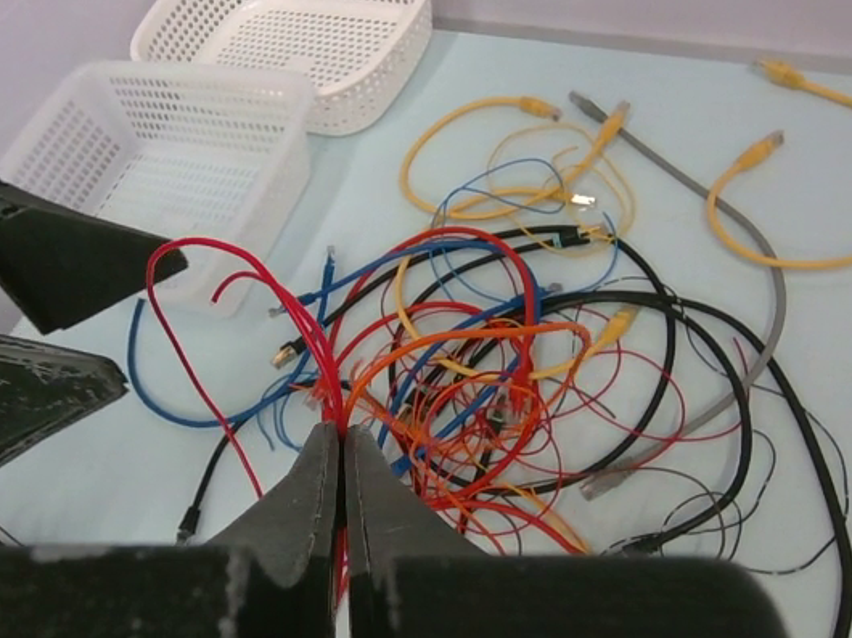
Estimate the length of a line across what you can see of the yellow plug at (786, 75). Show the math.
True size ≈ 4.3 cm
Edge pixels: (755, 65), (804, 81)
Size in the image = √((804 - 755)² + (81 - 65)²) = 52 px
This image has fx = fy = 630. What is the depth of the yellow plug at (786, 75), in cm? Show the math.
Depth = focal length · true size / size in the image = 630 · 4.3 / 52 = 52.1 cm
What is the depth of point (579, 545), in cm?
44.1
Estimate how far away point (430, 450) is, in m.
0.500
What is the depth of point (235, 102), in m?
0.659
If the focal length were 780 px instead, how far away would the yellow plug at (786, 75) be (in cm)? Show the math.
Depth = focal length · true size / size in the image = 780 · 4.3 / 52 = 64.5 cm
